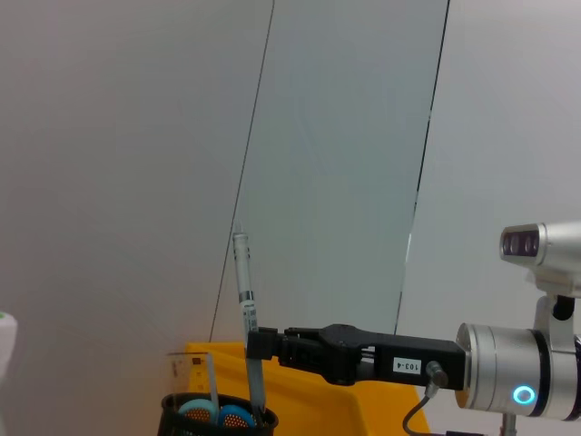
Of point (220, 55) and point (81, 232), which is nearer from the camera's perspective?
point (81, 232)

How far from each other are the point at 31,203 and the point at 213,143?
0.195 meters

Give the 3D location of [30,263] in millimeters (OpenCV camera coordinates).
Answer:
(-196, 34, 430)

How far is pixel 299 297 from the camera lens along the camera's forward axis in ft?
2.295

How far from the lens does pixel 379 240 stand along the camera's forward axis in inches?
33.15

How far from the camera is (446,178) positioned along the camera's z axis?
0.891 meters

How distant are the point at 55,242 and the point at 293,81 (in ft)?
1.101

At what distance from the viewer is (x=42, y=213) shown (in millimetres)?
434

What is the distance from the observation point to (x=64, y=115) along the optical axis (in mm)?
439

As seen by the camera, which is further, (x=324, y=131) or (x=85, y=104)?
(x=324, y=131)

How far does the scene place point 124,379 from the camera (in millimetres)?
507

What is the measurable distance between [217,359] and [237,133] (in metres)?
0.233

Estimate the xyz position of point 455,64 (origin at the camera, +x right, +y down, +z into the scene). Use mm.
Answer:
(281, -257, 917)

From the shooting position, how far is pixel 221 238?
0.586m

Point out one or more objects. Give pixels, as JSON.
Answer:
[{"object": "holder", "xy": [217, 429]}, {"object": "clear ruler", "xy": [210, 376]}, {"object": "clear pen", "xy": [244, 295]}]

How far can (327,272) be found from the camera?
742 millimetres

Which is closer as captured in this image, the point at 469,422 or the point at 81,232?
the point at 81,232

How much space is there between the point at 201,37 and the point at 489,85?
20.82 inches
